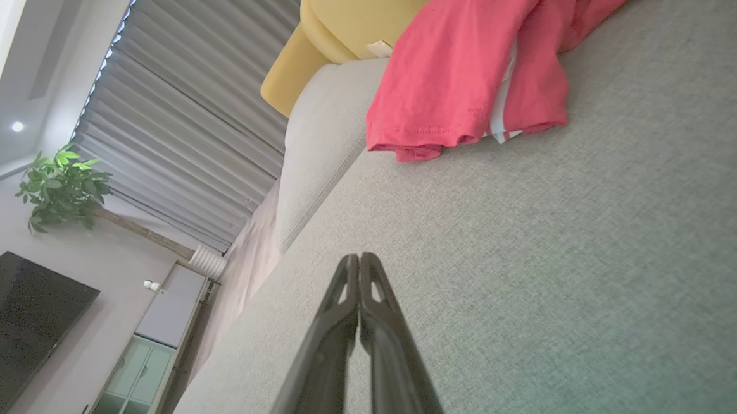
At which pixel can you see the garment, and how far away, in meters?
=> [469, 68], 0.22 meters
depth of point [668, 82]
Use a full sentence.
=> The camera sees point [668, 82] at a depth of 0.15 meters.
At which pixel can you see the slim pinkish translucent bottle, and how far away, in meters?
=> This image doesn't seem to have a slim pinkish translucent bottle in it.
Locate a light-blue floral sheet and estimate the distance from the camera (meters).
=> There isn't a light-blue floral sheet in this view.
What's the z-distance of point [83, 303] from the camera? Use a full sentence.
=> The camera sees point [83, 303] at a depth of 2.26 meters.
